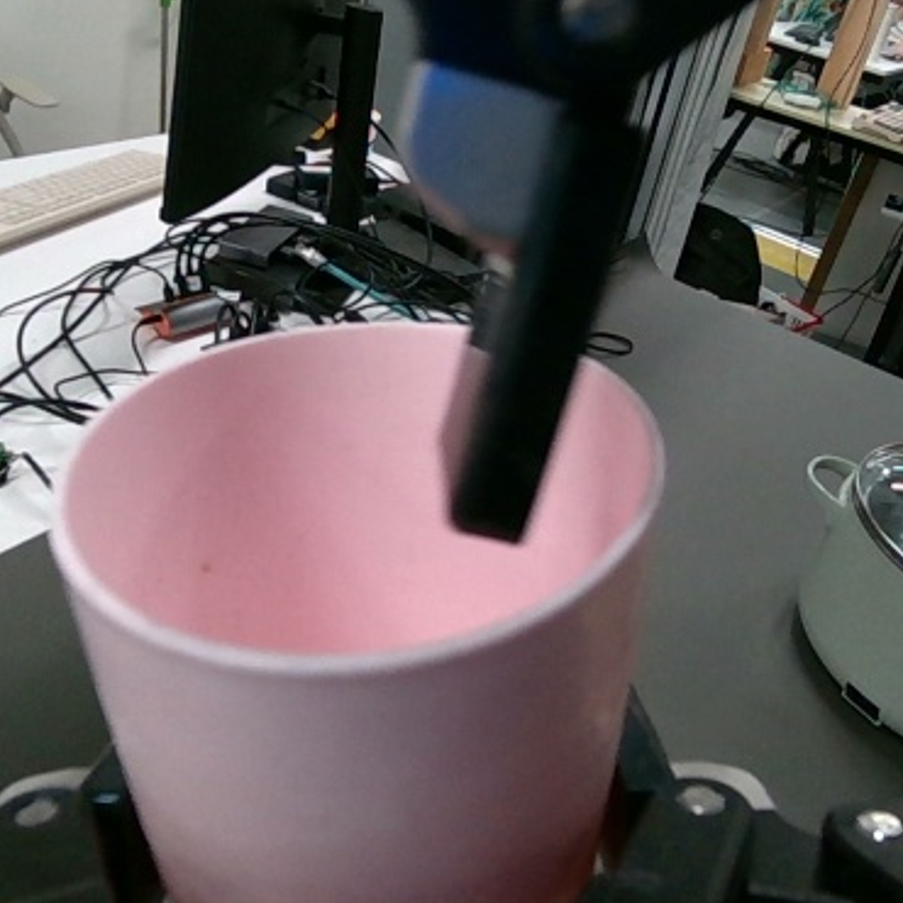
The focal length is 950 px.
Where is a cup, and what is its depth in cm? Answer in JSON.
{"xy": [362, 699], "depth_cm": 8.0}
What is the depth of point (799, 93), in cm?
266.5
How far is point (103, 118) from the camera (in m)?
2.537
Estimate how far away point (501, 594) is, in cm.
14.6
